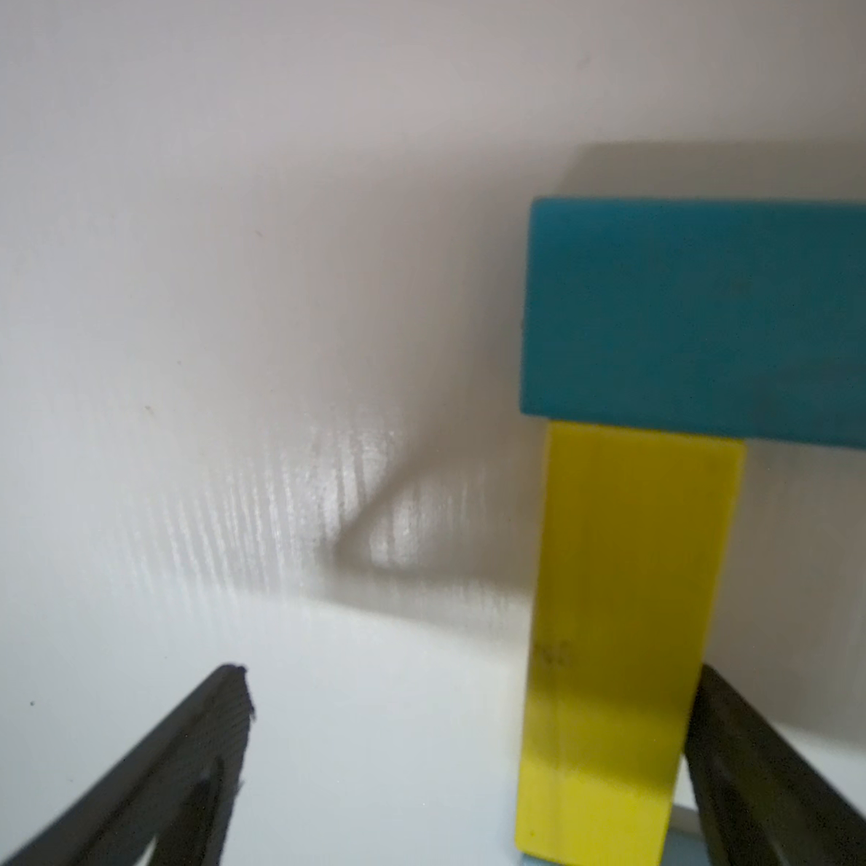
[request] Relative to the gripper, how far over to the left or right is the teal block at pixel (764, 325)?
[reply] 4.2 centimetres right.
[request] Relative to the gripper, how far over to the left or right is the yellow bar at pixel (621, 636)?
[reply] 2.9 centimetres right.
